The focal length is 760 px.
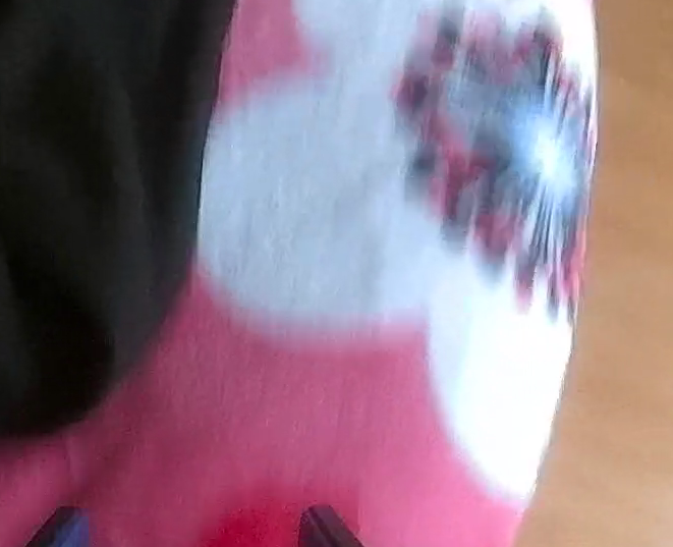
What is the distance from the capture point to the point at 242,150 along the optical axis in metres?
0.263

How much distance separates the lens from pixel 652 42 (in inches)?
45.77

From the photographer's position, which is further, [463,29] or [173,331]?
[463,29]

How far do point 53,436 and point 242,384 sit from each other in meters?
0.059

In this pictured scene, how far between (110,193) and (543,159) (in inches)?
6.62

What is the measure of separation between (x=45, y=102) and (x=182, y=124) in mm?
51

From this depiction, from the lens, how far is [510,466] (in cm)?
24.9

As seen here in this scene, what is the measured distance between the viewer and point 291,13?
30.4 centimetres

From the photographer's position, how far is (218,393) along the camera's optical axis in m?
0.224

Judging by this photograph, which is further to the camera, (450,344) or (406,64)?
(406,64)

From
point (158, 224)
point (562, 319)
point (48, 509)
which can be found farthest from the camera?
point (562, 319)

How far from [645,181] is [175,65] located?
35.92 inches

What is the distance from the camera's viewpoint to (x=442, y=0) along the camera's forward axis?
0.322 meters

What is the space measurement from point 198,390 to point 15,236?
0.255 ft

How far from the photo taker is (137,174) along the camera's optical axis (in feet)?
0.813

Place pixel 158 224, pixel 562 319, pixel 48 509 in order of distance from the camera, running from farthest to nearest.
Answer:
1. pixel 562 319
2. pixel 158 224
3. pixel 48 509

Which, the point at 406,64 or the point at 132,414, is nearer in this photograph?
the point at 132,414

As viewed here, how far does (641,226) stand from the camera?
99.6cm

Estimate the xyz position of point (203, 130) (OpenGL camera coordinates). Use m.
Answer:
(-0.046, 0.050, -0.262)

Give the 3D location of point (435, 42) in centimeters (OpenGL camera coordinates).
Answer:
(4.3, 9.6, -30.7)

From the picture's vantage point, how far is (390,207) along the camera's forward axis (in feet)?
0.859

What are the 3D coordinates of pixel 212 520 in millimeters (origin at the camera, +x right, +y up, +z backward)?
(-35, -71, -211)

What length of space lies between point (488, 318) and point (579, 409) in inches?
26.37
